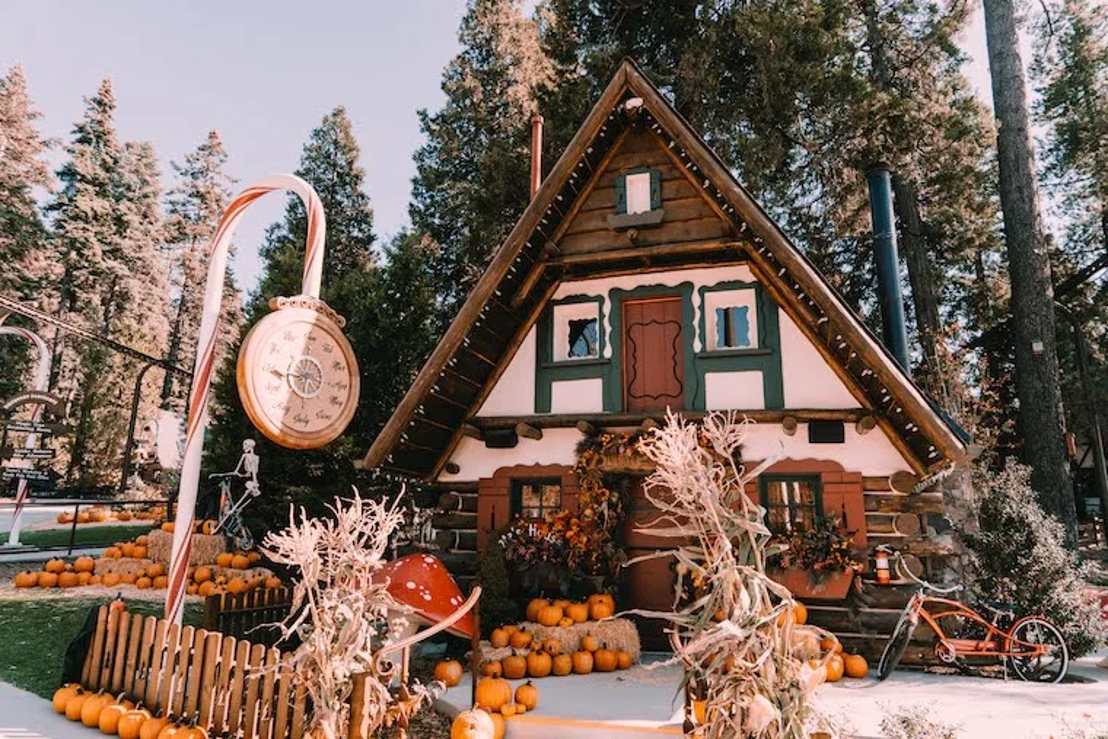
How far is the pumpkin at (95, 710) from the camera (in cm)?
555.9
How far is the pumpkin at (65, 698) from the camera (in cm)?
584.4
